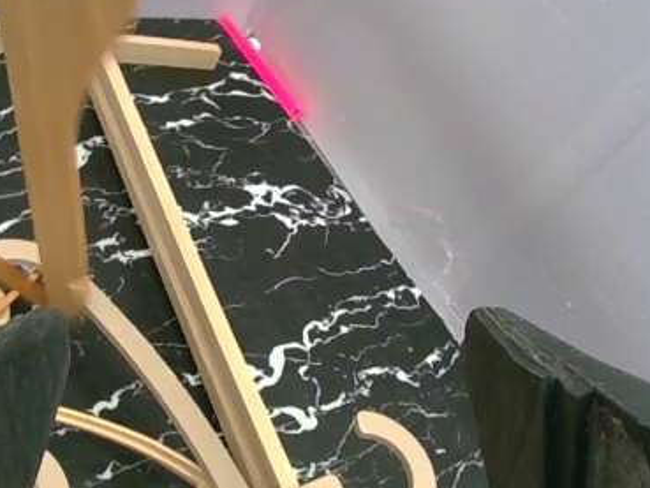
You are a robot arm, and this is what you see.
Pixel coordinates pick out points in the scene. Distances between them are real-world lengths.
Measured point to point, point (467, 78) and point (539, 302) are 19.1 cm apart.
The camera is separated from point (235, 487) by 36.2 cm.
Relative to the camera, point (603, 92) sits at a depth of 49.7 cm.
Between point (532, 203) and point (48, 377), the one more in the foreground is point (48, 377).
Point (608, 362) sits 51.8 cm from the camera.
The direct distance between point (608, 362) and point (235, 487) works out to 30.4 cm.
